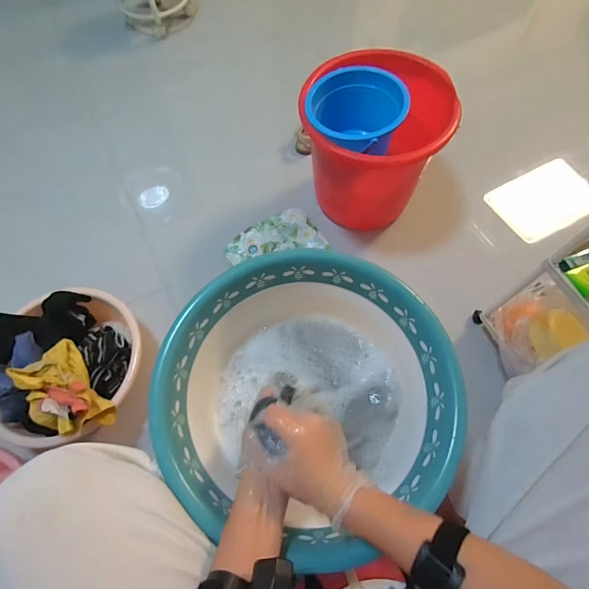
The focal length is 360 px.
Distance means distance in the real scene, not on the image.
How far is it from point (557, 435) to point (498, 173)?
1.48 metres

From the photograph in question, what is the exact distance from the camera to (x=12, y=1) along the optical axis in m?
1.51

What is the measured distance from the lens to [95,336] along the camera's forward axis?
2.440 ft

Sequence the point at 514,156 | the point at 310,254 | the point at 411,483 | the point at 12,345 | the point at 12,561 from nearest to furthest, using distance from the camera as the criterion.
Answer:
the point at 12,561, the point at 411,483, the point at 310,254, the point at 12,345, the point at 514,156

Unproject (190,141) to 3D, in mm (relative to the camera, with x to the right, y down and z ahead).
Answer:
(-579, -855, 2030)

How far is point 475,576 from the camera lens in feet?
0.92

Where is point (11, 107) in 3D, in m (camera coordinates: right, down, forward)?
(-1.144, -0.758, 1.469)

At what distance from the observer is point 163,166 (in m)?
1.98

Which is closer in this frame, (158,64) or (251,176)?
(158,64)

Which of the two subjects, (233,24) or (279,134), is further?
(279,134)

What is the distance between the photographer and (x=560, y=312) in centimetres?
74.0

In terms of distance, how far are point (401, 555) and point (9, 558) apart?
324 millimetres

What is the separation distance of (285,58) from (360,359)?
6.620 ft

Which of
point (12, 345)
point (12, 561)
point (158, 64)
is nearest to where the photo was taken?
point (12, 561)

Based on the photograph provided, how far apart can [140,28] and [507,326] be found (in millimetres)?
1699

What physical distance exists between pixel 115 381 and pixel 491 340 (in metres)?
0.81

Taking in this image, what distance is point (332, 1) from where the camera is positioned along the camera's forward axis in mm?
2172

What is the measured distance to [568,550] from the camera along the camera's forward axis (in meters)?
0.34

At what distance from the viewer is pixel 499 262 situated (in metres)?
0.88

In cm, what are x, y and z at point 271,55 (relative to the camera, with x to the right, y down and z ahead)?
(-12.4, -128.2, 194.9)

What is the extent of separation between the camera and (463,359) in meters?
0.86

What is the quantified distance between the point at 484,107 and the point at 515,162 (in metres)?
0.34

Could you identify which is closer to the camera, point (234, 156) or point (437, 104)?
point (437, 104)
